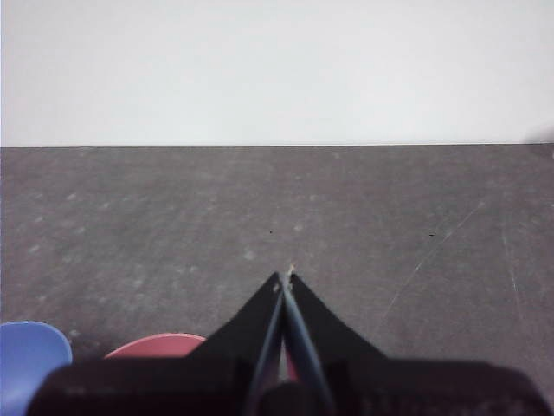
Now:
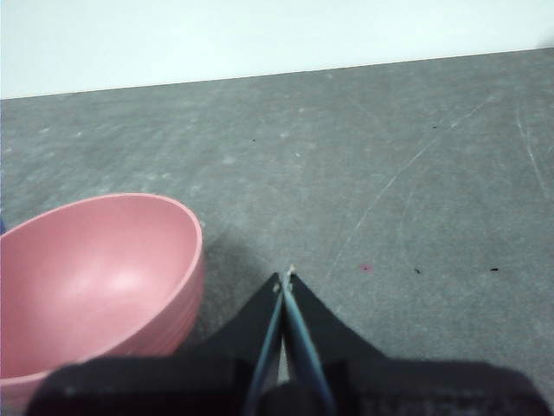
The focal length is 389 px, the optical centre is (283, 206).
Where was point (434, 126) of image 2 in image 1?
[431, 235]
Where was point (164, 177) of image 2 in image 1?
[191, 271]
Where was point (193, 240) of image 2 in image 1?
hidden
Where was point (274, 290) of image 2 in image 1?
on the gripper
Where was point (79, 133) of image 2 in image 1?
[106, 205]
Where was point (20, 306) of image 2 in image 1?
out of view
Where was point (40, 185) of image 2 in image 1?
[76, 269]
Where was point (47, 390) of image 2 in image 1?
on the gripper
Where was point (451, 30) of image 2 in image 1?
[448, 121]
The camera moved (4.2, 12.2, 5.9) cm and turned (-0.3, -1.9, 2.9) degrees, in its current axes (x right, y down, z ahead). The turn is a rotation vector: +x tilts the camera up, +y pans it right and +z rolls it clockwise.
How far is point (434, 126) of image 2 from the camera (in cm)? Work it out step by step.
Match in image 1: (431, 235)
Lens distortion: small
Corrected for the turn = (431, 235) rotated by (0.3, 1.9, -2.9) degrees = (447, 225)
Parallax in y = 225 - 126 = 99 px
Pixels from centre = 225 - 206 = 19 px
Depth = (focal length * move down - pixels from centre * move ahead) / parallax = (389 * 12.2 - 19 * 5.9) / 99 = (4745.8 - 112.1) / 99 = 4633.7 / 99 = 46.8 cm
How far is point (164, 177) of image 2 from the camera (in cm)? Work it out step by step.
Match in image 1: (191, 271)
Lens distortion: small
Corrected for the turn = (191, 271) rotated by (0.3, 1.9, -2.9) degrees = (208, 273)
Parallax in y = 273 - 177 = 96 px
Pixels from centre = 273 - 206 = 67 px
Depth = (focal length * move down - pixels from centre * move ahead) / parallax = (389 * 12.2 - 67 * 5.9) / 96 = (4745.8 - 395.3) / 96 = 4350.5 / 96 = 45.3 cm
